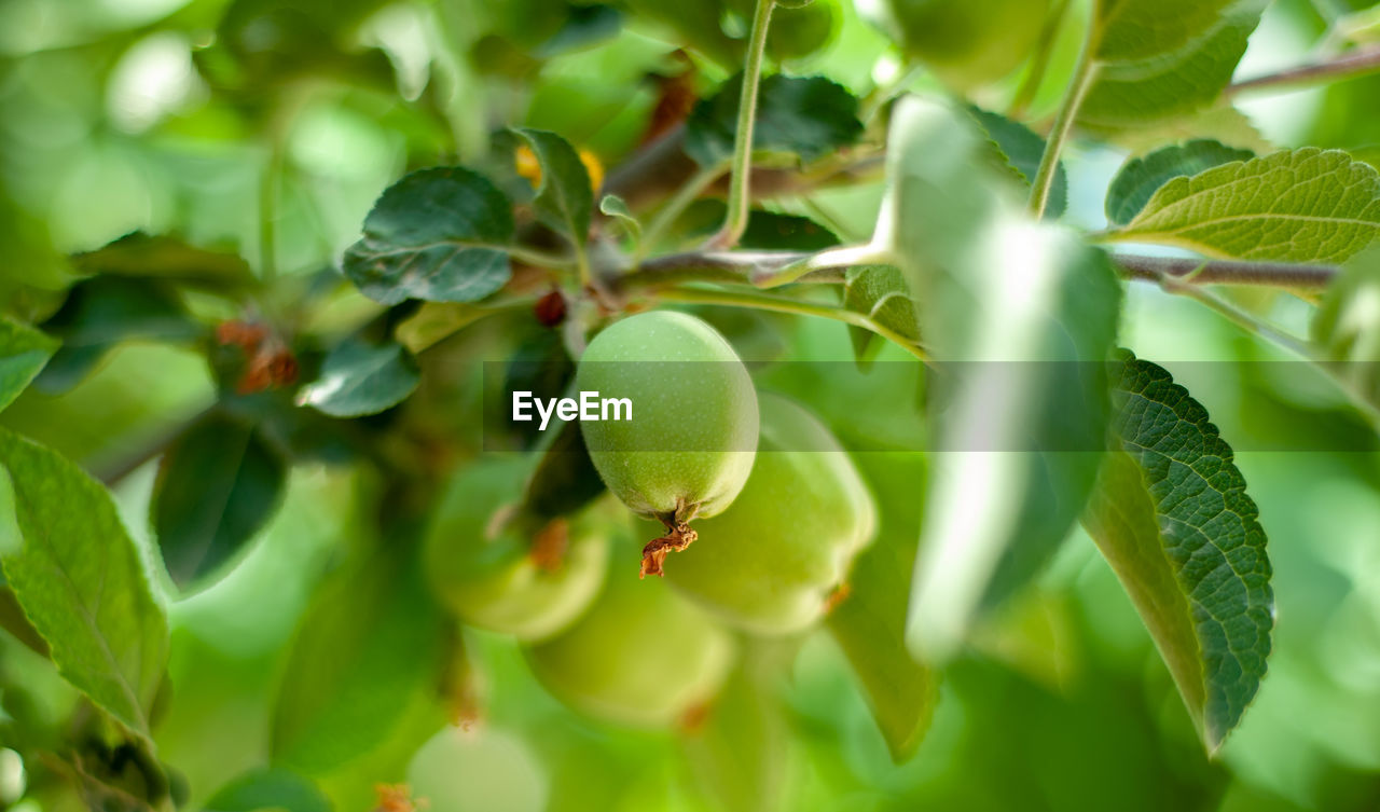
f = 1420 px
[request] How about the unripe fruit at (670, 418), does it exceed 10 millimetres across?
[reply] yes
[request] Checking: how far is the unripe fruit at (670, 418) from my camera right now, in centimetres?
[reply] around 21.0 centimetres
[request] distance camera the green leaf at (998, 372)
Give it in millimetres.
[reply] around 150 millimetres
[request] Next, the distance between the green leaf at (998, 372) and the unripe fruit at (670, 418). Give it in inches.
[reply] around 2.8 inches
